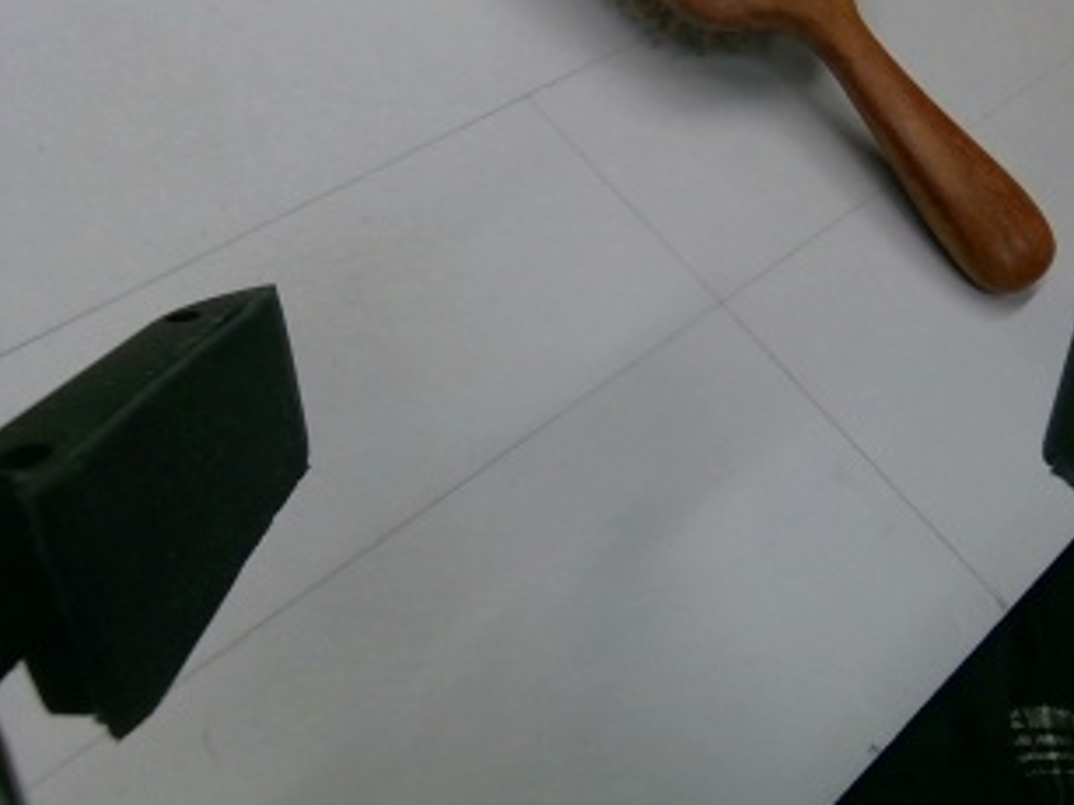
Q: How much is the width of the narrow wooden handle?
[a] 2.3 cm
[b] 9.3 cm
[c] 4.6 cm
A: a
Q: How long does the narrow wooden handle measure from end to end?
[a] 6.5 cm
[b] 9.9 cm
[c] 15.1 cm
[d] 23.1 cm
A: b
